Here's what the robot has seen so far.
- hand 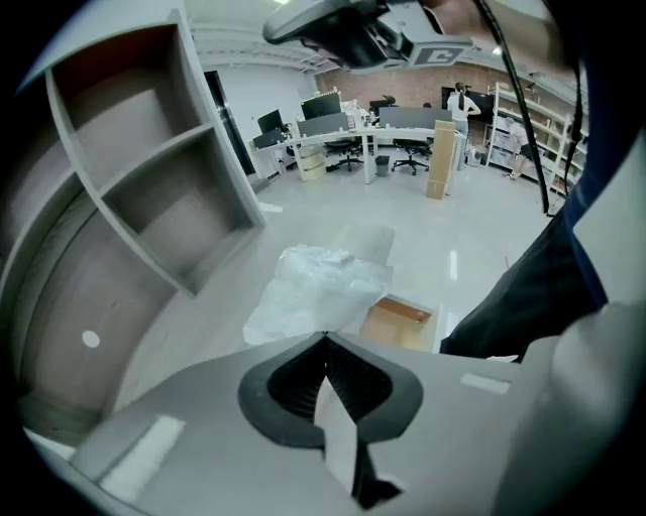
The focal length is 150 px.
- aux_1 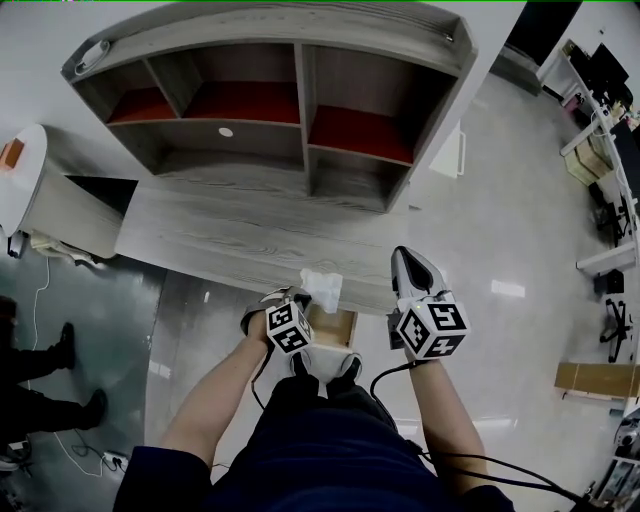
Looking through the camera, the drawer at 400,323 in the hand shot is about 0.29 m away.
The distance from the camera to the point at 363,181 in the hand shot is 2.16 m.
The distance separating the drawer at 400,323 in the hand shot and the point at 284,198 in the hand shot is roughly 2.43 m.
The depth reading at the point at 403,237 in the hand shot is 1.27 m.
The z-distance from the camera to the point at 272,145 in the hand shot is 2.35 m.
